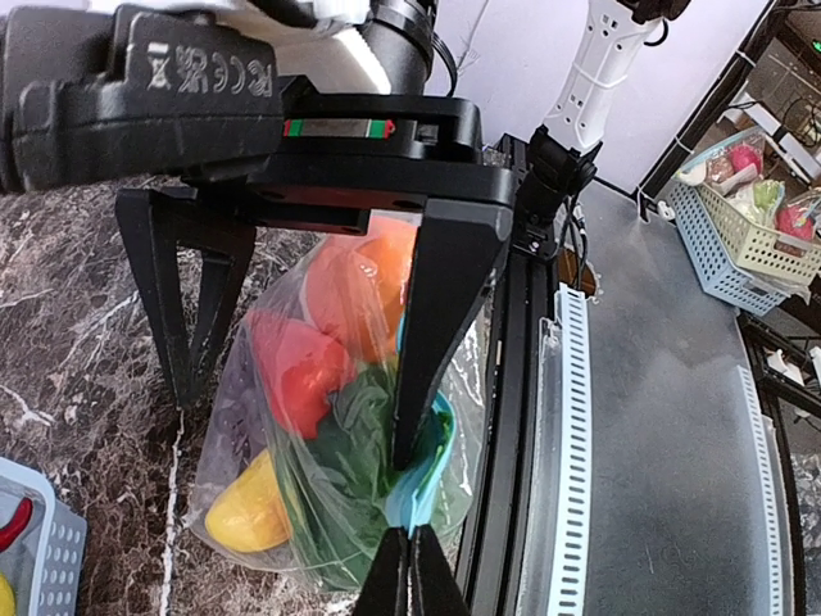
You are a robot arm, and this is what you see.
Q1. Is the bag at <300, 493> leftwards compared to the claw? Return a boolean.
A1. true

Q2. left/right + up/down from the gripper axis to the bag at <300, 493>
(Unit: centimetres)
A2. 4.6 centimetres left, then 5.8 centimetres down

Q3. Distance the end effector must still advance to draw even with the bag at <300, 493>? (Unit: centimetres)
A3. approximately 6.7 centimetres

